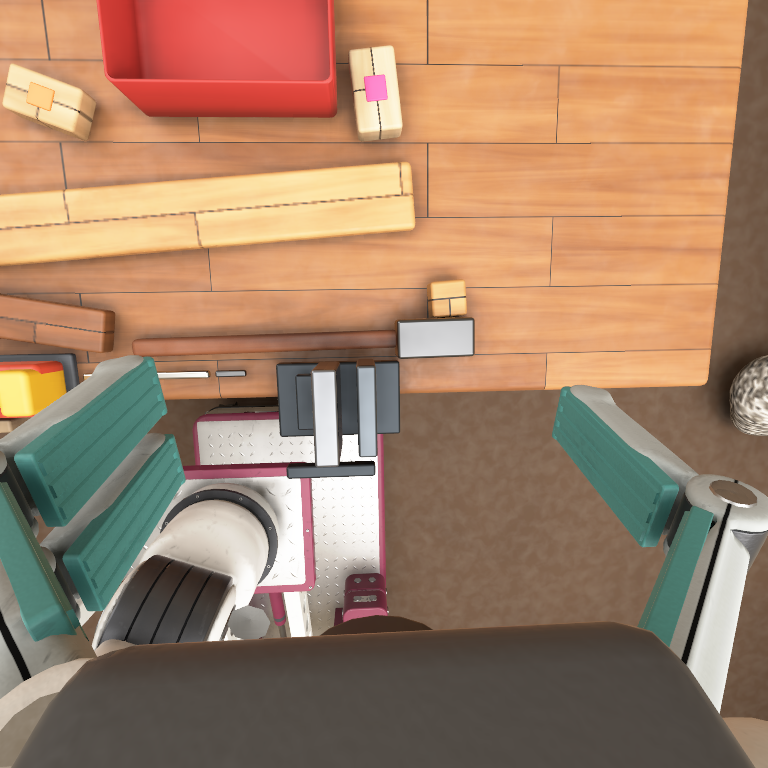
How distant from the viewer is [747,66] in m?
1.317

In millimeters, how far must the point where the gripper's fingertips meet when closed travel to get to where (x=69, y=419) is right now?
75

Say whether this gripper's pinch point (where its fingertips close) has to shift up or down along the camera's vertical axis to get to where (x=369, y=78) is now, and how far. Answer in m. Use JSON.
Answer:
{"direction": "up", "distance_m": 0.404}

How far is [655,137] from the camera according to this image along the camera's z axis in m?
0.605

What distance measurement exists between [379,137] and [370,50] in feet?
0.320

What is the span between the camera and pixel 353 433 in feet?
2.055

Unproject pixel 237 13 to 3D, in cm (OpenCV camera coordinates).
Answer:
(-19.2, -48.6, 55.1)

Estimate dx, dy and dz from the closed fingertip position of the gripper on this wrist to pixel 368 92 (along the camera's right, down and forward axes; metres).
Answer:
(-0.015, -0.387, 0.411)

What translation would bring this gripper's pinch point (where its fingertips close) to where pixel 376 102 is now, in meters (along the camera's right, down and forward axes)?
(-0.005, -0.377, 0.415)

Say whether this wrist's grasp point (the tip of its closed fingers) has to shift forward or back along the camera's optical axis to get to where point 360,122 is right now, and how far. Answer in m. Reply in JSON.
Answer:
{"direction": "forward", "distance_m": 0.418}

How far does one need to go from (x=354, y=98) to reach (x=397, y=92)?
5.7 centimetres

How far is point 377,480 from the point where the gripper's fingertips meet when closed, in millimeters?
1120

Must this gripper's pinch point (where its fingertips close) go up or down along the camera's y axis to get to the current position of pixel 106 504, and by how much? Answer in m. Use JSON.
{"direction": "down", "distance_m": 0.019}

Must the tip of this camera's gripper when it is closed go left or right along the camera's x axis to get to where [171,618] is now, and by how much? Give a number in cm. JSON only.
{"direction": "left", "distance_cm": 20.3}

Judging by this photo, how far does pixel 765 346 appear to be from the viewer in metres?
1.465

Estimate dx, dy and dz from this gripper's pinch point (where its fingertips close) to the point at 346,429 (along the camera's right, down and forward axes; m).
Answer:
(-0.051, 0.058, 0.492)

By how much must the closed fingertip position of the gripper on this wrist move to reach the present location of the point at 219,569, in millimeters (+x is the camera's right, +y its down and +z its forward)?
(-195, 216, 380)

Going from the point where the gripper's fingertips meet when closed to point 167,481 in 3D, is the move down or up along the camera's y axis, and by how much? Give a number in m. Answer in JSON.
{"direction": "down", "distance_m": 0.019}

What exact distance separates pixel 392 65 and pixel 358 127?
86mm

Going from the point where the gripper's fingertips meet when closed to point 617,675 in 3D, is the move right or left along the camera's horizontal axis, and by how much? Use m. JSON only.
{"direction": "right", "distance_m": 0.016}
